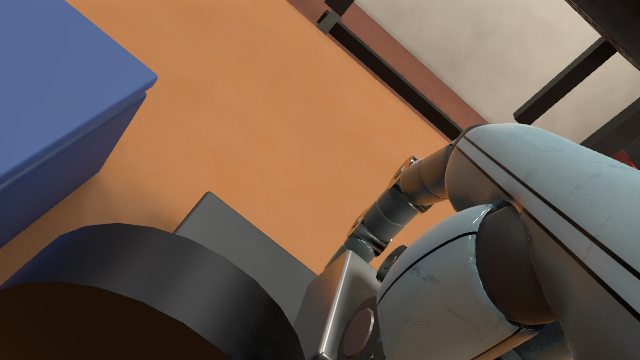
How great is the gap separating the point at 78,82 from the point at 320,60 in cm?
41.9

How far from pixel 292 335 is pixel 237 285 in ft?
0.07

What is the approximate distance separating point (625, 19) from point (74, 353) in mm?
1992

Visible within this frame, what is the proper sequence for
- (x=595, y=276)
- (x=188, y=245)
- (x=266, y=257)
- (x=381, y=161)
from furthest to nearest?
(x=381, y=161), (x=266, y=257), (x=188, y=245), (x=595, y=276)

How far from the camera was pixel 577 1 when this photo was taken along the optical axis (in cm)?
171.3

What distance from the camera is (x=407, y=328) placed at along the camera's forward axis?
11.6cm

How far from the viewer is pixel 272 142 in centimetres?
41.4

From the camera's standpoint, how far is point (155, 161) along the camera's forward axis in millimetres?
314

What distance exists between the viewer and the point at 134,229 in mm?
132

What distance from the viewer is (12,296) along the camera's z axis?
120 mm

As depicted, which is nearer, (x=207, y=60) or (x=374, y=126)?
(x=207, y=60)

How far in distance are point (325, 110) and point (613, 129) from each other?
1938mm

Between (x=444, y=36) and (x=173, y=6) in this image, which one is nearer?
(x=173, y=6)

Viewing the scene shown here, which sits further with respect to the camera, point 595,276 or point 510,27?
point 510,27

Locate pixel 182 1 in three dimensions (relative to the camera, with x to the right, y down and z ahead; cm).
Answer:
(-12.6, -16.4, 47.7)

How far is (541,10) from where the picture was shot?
4.24m

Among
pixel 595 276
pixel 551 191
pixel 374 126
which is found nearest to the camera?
pixel 595 276

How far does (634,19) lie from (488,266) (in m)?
1.96

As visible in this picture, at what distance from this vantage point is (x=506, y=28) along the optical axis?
4.36 meters

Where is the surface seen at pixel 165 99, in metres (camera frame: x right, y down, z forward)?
(-0.108, -0.056, 0.361)

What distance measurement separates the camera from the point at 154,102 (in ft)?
1.15

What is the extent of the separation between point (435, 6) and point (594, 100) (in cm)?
159.9

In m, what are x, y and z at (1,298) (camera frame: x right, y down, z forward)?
(-0.074, 0.028, 0.121)
